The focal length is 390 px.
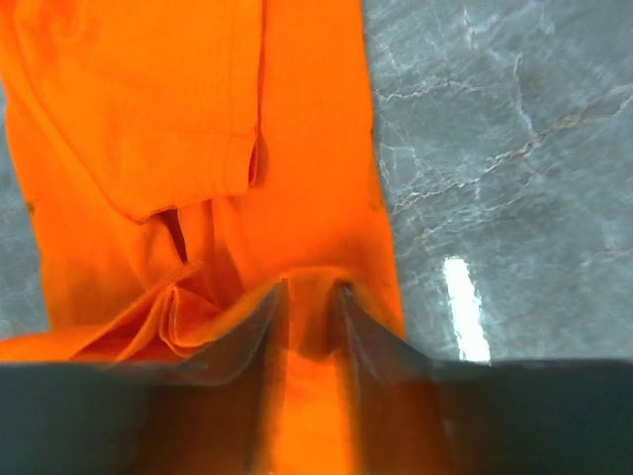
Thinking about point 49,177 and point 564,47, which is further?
point 49,177

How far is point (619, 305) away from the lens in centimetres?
17.6

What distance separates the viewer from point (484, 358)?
0.189m

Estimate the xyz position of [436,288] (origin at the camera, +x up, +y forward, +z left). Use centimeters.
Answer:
(-2.5, 19.2, -6.1)

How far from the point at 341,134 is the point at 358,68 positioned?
1.33 inches

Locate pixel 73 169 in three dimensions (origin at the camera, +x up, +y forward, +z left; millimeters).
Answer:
(36, 200, 126)

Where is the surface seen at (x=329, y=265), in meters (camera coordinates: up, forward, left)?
(-0.014, 0.193, -0.008)

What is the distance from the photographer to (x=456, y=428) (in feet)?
0.101

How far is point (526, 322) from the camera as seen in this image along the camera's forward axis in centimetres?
18.4

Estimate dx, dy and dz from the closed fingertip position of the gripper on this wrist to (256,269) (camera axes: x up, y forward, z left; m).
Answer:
(0.005, 0.051, 0.028)

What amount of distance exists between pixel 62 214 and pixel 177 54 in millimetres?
109

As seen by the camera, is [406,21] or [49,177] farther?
[49,177]

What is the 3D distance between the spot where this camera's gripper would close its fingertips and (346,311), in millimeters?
39

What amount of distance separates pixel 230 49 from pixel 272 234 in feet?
0.313

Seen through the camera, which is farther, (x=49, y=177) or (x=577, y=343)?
(x=49, y=177)

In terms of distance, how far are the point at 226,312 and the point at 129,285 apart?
0.057m

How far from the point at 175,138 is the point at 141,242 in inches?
2.25

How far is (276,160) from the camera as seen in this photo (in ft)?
0.644

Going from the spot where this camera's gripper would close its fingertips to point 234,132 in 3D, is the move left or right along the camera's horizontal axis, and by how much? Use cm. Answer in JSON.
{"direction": "left", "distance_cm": 3.8}

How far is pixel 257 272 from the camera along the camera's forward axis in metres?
0.200

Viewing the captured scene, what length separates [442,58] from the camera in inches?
7.37

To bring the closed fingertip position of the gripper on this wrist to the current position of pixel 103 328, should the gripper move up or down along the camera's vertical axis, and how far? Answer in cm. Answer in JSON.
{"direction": "down", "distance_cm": 2.5}

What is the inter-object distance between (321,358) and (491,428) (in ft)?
0.537

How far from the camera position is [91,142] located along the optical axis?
0.195m

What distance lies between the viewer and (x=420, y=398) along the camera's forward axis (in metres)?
0.038
